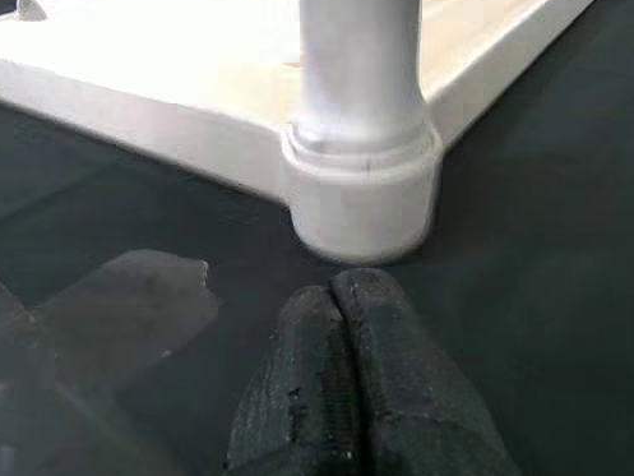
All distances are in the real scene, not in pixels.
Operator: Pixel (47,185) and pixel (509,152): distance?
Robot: 204 mm
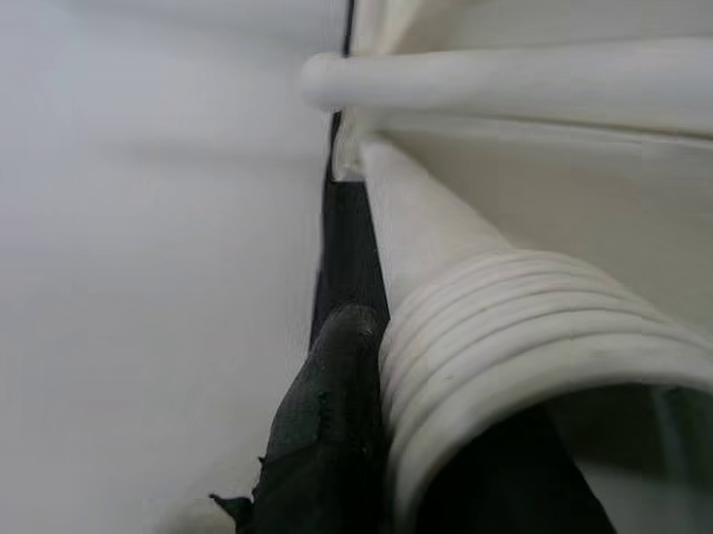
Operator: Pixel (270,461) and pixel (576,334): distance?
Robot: 50 mm
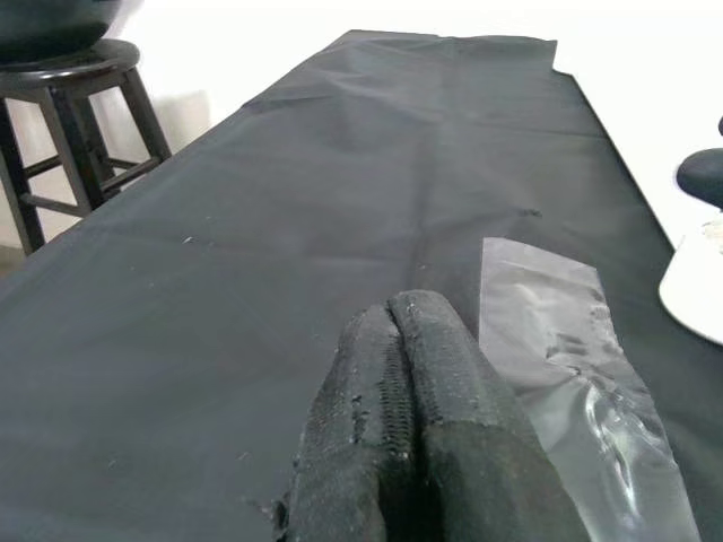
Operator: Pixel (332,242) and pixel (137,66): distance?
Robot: 844 mm
